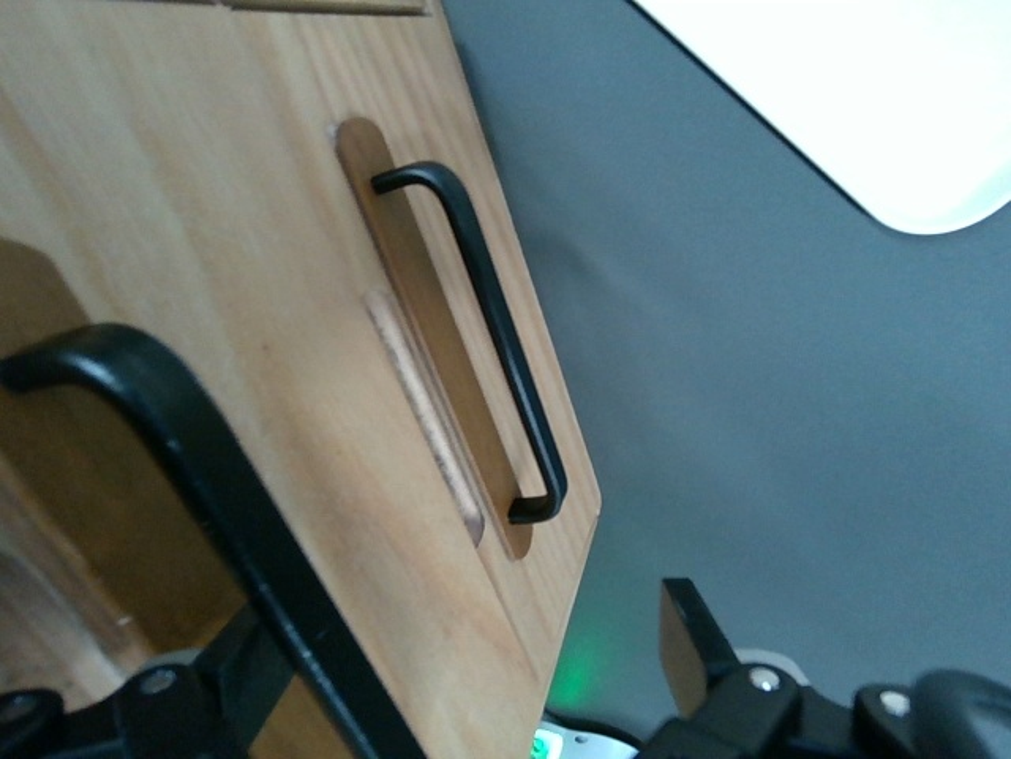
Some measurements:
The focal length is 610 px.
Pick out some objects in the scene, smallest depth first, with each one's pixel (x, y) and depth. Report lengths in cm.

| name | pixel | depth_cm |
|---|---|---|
| wooden cabinet | [169, 171] | 15.2 |
| white panel | [905, 105] | 26.8 |

